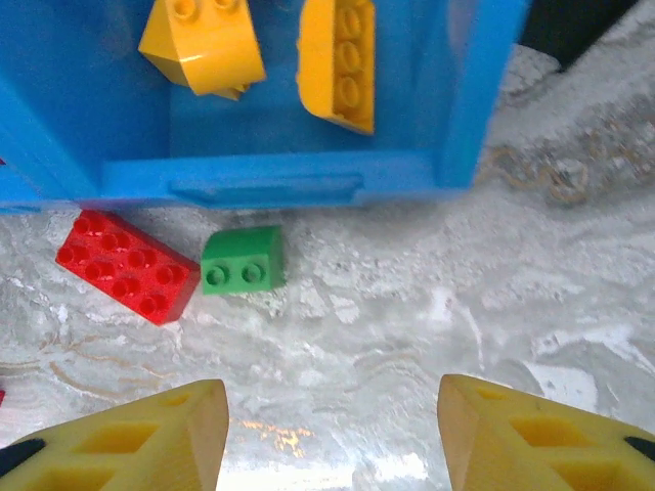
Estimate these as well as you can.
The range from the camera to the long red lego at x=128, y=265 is 0.189 meters.
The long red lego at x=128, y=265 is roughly 0.033 meters across.
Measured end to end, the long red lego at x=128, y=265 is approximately 0.065 meters.
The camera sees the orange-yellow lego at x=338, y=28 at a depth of 0.176 meters.
